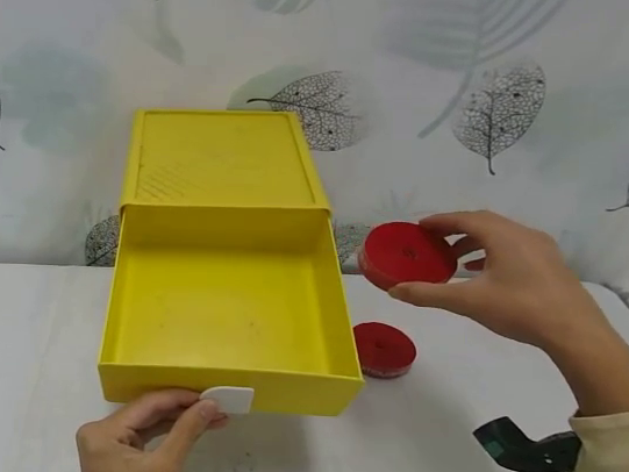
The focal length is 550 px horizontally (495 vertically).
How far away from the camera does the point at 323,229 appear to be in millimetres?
522

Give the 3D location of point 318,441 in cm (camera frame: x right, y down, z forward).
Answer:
(0.6, 22.9, 56.4)

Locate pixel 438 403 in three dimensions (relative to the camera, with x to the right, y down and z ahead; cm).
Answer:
(12.7, 19.6, 62.9)

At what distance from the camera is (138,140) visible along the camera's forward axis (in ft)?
1.839

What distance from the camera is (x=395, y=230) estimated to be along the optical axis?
0.505 meters

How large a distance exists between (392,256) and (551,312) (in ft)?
0.402

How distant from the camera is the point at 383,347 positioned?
654 millimetres

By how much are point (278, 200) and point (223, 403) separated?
21.8 cm

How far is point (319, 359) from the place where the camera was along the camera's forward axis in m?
0.465

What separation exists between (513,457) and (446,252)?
0.179 metres

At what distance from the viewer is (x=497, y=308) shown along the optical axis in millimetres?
416

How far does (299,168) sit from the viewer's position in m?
0.564

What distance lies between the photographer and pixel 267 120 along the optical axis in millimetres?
632

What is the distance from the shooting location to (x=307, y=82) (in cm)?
64.1

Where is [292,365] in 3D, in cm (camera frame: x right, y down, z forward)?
(-1.6, 11.6, 45.1)
